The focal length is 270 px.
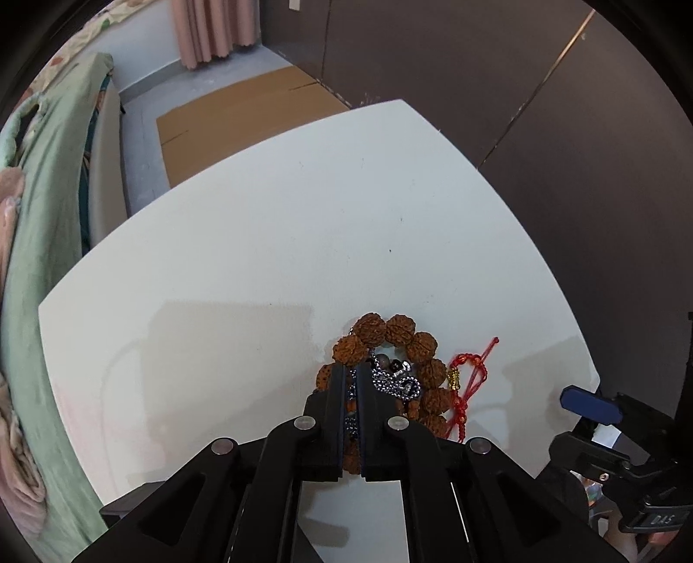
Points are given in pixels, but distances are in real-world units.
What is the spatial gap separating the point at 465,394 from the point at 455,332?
0.139 ft

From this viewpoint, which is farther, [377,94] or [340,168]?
[377,94]

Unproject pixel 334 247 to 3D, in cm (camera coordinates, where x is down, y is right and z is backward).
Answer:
(-3.4, -0.9, -17.1)

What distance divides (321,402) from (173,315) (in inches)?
4.75

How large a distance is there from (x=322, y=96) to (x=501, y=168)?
73.3cm

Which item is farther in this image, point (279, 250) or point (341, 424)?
point (279, 250)

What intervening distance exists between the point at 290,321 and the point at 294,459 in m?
0.100

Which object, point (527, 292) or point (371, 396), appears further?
point (527, 292)

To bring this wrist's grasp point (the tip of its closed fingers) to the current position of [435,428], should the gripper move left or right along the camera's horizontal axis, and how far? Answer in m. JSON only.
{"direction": "right", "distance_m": 0.053}

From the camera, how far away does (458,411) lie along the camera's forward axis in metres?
0.153

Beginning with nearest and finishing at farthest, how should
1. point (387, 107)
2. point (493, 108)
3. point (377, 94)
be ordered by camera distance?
point (387, 107), point (493, 108), point (377, 94)

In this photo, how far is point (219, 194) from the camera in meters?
0.170

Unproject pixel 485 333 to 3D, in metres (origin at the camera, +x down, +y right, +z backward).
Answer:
(0.022, 0.095, -0.169)

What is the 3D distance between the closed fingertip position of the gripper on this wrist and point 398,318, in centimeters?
4.4

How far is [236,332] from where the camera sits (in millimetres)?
150

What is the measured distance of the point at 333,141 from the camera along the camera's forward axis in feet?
0.634

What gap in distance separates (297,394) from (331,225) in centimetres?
11.0

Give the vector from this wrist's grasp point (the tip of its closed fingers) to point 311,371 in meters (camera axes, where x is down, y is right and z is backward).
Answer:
(0.006, -0.021, -0.020)

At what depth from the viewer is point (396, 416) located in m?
0.082

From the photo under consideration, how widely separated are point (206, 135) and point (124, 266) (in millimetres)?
848

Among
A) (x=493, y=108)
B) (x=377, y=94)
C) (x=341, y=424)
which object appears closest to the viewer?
(x=341, y=424)

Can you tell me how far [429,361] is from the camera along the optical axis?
14.9cm

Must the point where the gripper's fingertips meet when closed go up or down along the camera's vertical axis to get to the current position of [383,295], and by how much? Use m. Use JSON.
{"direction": "up", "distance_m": 0.039}

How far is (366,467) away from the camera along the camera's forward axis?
66 mm

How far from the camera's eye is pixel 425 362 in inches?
5.86

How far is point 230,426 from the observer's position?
136 millimetres

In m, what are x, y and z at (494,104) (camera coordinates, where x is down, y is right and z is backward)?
(-0.413, 0.307, -0.383)
